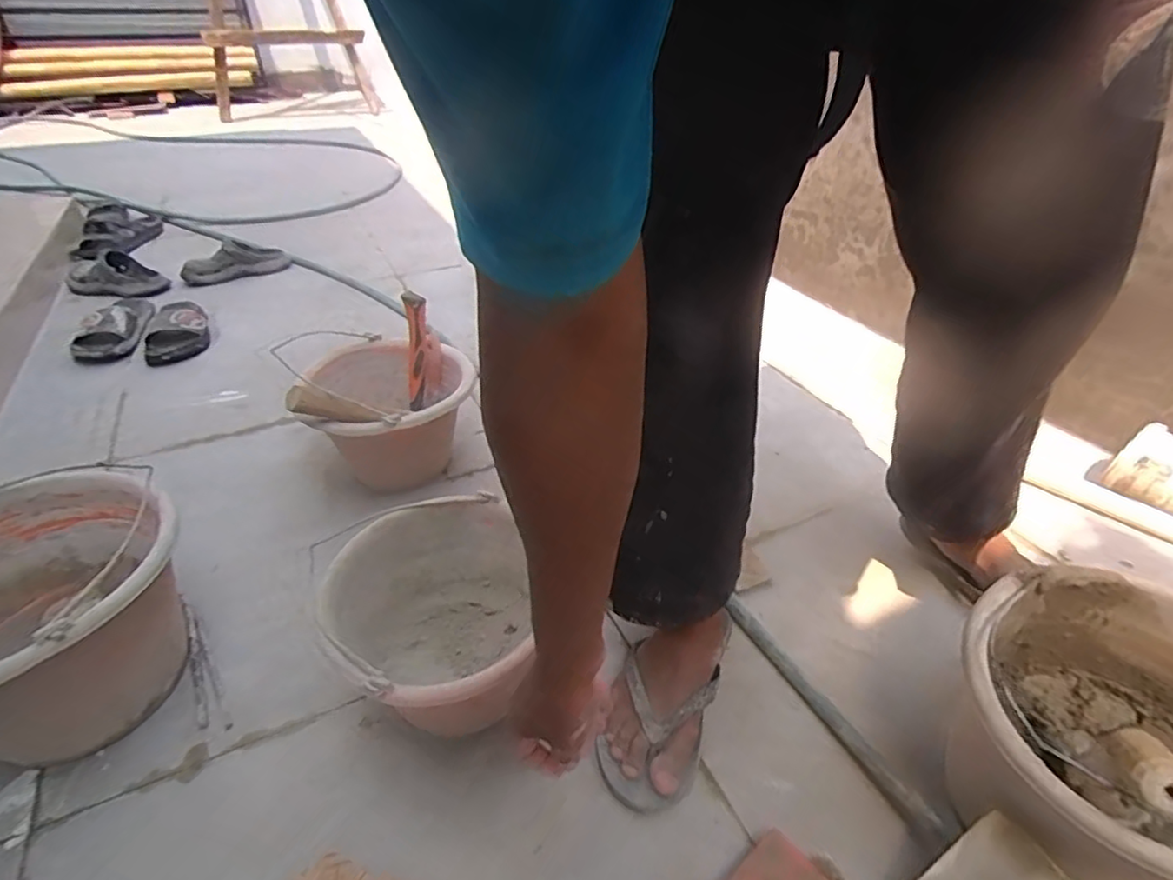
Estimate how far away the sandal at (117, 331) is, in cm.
131.6
